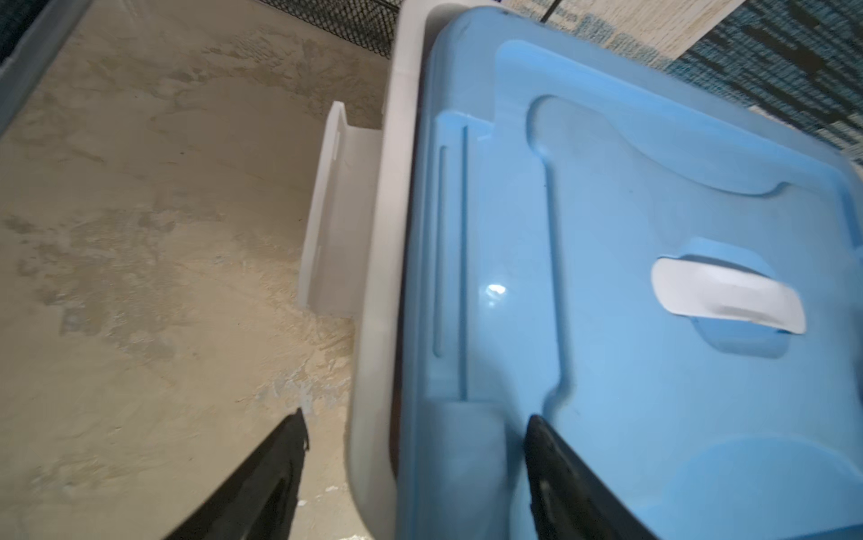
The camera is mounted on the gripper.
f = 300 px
Is the gripper located left or right of the white handle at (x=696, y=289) in the camera view?
left
For the white handle to reach the blue lid, which vertical direction in the image does it need to move?
up
i'm wondering: would 2.5 centimetres forward leave the fingertips short of the white handle? Yes or no?
Yes
Which way do you shift the gripper sideways to widen the gap between it and the blue lid?
left
